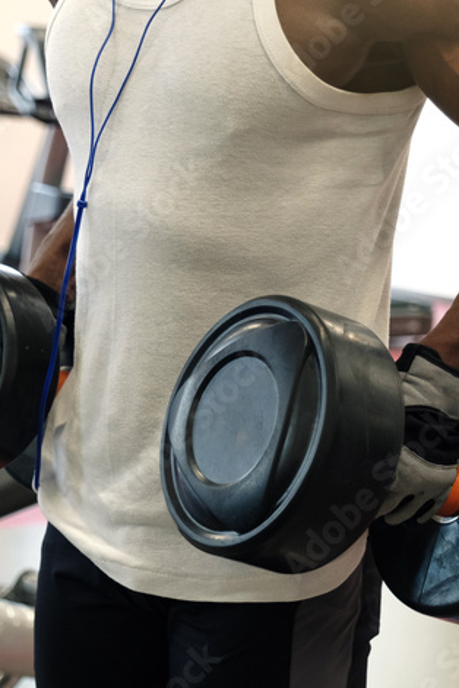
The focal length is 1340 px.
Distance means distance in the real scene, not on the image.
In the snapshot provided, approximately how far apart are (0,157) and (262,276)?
23.9 ft

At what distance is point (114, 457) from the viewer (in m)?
1.21

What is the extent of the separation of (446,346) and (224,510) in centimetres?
26

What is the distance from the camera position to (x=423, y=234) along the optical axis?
6.94 meters

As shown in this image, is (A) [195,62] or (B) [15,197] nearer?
(A) [195,62]

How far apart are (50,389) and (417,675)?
6.26 feet

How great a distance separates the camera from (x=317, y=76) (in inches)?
42.9

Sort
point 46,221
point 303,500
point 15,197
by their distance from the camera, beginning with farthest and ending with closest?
1. point 15,197
2. point 46,221
3. point 303,500

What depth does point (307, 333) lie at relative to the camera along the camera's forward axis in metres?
1.00

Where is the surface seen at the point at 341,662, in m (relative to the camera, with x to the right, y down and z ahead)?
(0.10, 0.28, 1.21)

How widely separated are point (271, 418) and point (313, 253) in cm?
20

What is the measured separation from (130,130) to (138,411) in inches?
9.8

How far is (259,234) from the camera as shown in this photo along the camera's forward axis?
113cm

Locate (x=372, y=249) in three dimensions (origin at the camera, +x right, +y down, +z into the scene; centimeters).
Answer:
(13, -8, 119)

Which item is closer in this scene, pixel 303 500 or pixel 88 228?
pixel 303 500

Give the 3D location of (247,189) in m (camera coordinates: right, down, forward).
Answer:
(0.02, -0.13, 1.13)

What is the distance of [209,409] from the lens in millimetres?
1050

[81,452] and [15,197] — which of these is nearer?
[81,452]

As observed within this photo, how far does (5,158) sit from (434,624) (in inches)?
219

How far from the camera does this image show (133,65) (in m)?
1.17

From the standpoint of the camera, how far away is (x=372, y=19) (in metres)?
1.08

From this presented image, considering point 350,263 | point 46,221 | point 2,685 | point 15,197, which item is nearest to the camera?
point 350,263

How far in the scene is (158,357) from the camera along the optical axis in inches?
46.6
